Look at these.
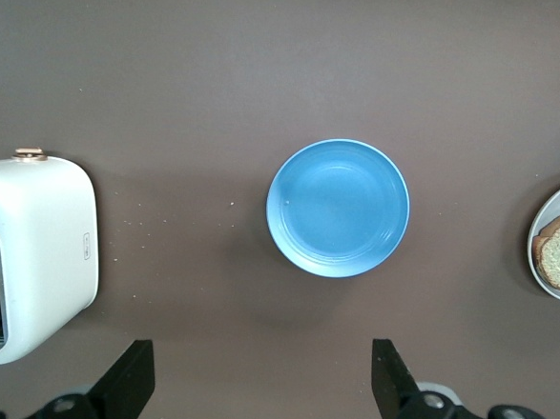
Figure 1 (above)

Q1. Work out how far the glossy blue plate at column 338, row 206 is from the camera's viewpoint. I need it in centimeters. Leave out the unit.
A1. 53.2

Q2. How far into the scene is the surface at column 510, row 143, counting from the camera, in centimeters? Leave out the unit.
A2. 51.1

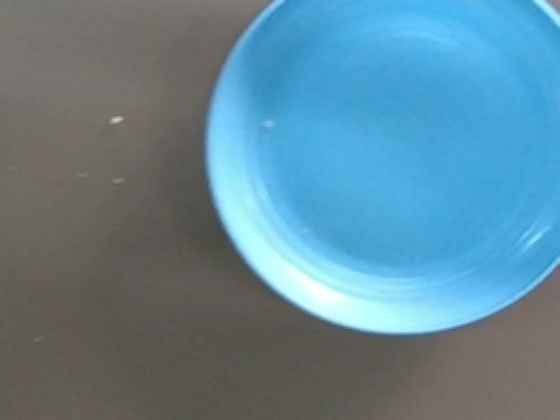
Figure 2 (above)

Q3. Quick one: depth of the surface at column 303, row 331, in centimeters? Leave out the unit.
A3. 46.7

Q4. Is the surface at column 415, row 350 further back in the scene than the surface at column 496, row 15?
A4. Yes

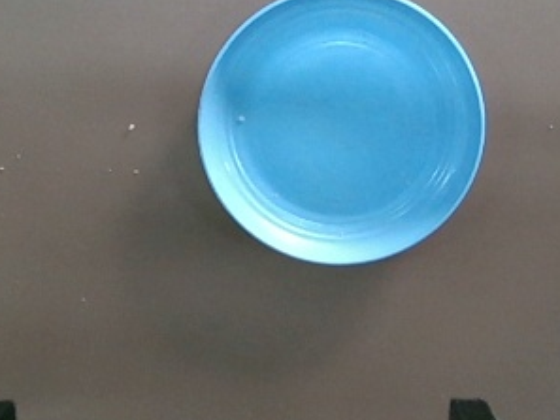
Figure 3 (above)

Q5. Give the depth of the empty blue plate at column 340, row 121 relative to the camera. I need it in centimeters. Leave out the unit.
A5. 52.1

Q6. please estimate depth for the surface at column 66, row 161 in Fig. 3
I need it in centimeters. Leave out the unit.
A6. 53.9

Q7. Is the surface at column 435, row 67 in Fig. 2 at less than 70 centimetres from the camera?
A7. Yes

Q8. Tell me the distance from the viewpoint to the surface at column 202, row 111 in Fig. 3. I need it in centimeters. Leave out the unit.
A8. 50.2

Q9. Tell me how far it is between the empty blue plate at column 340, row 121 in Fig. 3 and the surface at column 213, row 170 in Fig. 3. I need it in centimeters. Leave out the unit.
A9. 9.7

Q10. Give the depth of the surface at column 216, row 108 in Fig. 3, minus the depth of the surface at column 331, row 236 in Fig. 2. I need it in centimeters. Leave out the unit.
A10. 7.2

